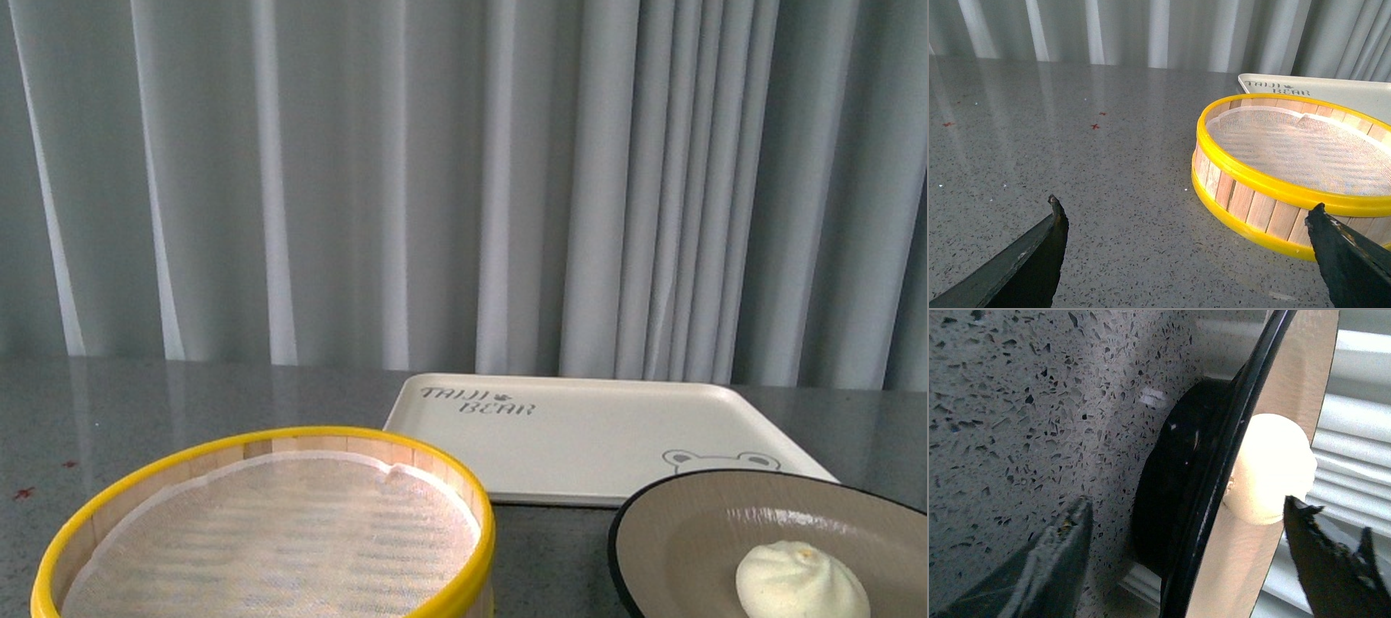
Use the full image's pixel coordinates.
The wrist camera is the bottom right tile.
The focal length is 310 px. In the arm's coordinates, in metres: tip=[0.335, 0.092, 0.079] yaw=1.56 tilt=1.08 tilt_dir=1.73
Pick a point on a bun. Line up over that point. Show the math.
Bun: pixel (1269, 471)
Spot straight below the gripper: (1108, 482)
Error right in the picture ≈ 0.054 m
Error up in the picture ≈ -0.007 m, ignoring height (the point only appears above the landing spot because of the viewpoint)
Picture right, in the arm's axes = (cos(yaw), sin(yaw)) = (cos(1.56), sin(1.56)) = (0.011, 1.000)
Picture up, in the arm's axes = (-sin(yaw), cos(yaw)) = (-1.000, 0.011)
Move = error right × picture right + error up × picture up = 0.054 × (0.011, 1.000) + (-0.007) × (-1.000, 0.011) = (0.008, 0.054) m
Target = tip + move = (0.335, 0.092) + (0.008, 0.054) = (0.343, 0.146) m
Length of the move = √(0.008² + 0.054²) = 0.055 m
Lined up before the move (within 0.02 m)? 0.055 ≥ 0.02, so no
